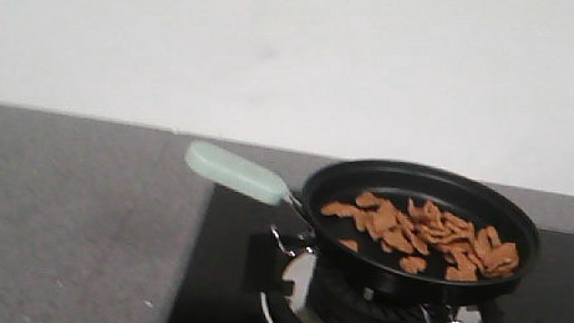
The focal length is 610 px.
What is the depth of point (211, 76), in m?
0.64
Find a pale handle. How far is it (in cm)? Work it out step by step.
Pixel: (209, 160)
Edge pixels: (186, 151), (288, 196)
Size in the image = √((288 - 186)² + (196 - 151)²) = 111 px
Real size ≈ 6.6 cm
Distance from the camera = focal length · real size / size in the image = 610 · 6.6 / 111 = 36.3 cm
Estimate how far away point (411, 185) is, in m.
0.48
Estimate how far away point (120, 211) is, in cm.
51.1
